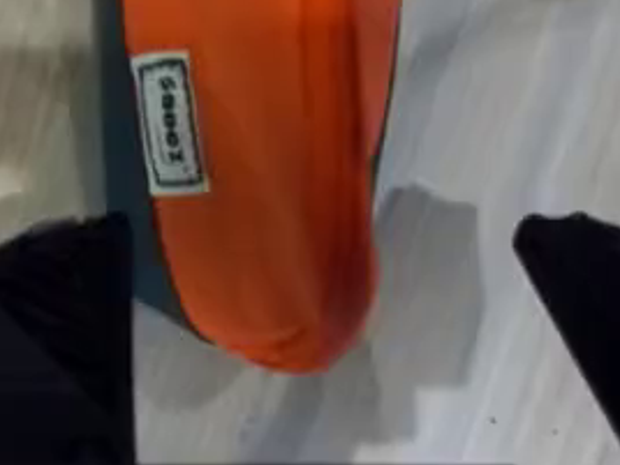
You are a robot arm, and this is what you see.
the surface at 207,396 behind the surface at 329,190 (depth) (centimetres): 7.1
camera-nearest of the surface at 549,392 and the surface at 130,96: surface at 130,96
deeper object, the surface at 336,42 vs the surface at 232,257: surface at 232,257
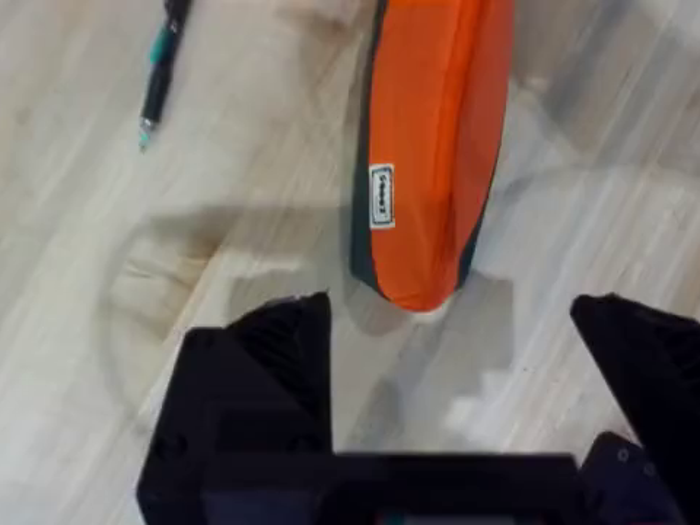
the surface at 527,206 behind the surface at 413,223 (depth) (centimetres): 7.8
